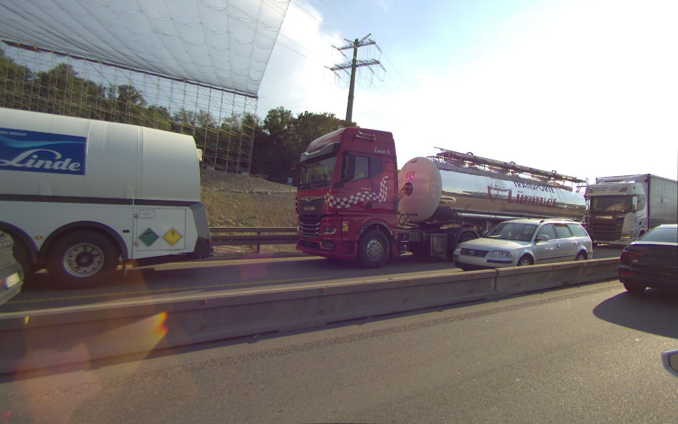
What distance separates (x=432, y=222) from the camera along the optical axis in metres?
12.2

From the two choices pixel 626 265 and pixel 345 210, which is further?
pixel 345 210

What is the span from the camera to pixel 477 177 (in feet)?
40.9

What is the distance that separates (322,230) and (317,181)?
1282mm

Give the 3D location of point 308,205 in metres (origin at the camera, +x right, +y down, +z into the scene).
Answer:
(-0.92, -0.24, 9.62)

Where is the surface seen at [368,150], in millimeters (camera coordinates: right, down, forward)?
(747, -1704, 9598)

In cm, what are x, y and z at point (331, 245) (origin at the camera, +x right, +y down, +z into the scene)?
(-28, 77, 904)

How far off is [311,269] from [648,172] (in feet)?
70.3

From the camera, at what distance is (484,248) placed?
8.48 meters

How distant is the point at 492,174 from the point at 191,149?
11016 mm

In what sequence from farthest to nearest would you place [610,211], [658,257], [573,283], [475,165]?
1. [610,211]
2. [475,165]
3. [573,283]
4. [658,257]

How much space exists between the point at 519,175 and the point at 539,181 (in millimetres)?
1791

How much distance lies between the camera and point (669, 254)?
577 cm

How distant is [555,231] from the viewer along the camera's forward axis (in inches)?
373

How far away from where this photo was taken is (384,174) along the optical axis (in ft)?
32.3

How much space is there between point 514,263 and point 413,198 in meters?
5.02

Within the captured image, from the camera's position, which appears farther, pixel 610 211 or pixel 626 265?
pixel 610 211

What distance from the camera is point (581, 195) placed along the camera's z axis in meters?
17.1

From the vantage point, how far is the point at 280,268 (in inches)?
347

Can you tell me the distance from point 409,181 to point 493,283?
5603mm

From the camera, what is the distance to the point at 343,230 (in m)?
9.15

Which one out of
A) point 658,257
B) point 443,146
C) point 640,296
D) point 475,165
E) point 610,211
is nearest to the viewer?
point 658,257

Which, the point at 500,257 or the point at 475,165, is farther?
the point at 475,165
